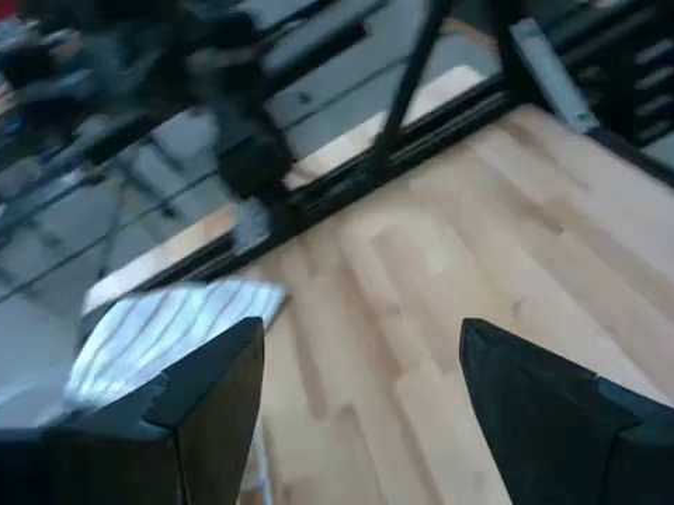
distance from camera to pixel (603, 34)? (in centimeters) Answer in JSON. Answer: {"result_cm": 60.7}
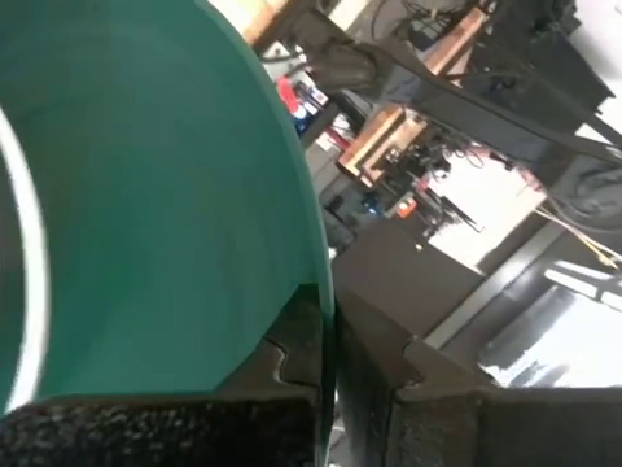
distance from camera to pixel (184, 363)? (in centimeters) Answer in JSON. Answer: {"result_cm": 14.0}
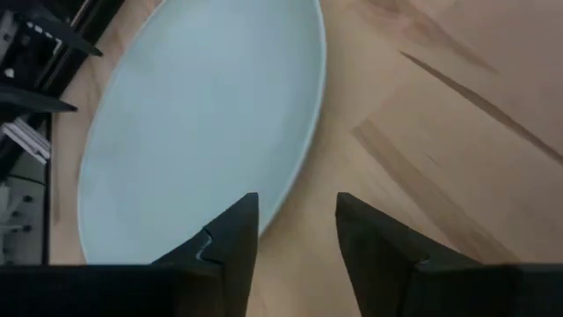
distance from camera to pixel (86, 210)? (in centimeters) Answer in JSON. Answer: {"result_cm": 27.9}
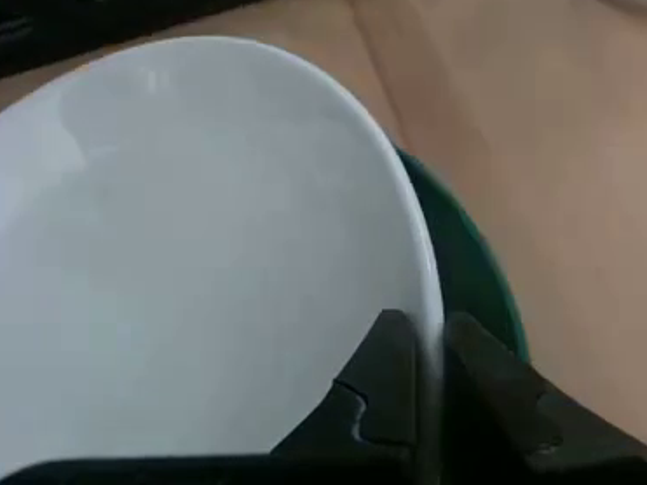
distance from camera to pixel (199, 231)? (in centimeters) Answer in JSON. Answer: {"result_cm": 17.9}
